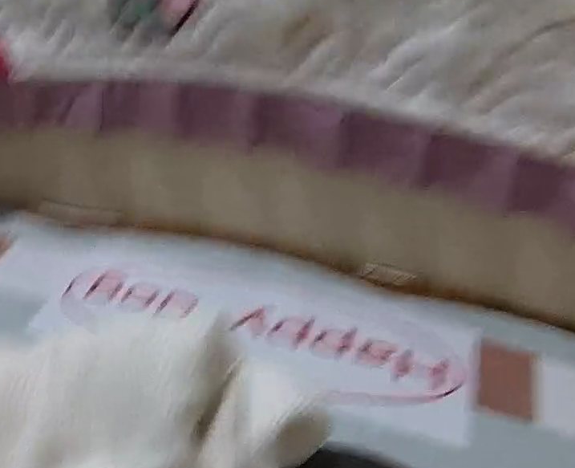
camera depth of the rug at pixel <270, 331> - 386 mm
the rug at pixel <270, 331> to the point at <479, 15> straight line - 246 mm
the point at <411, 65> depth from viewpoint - 370 mm
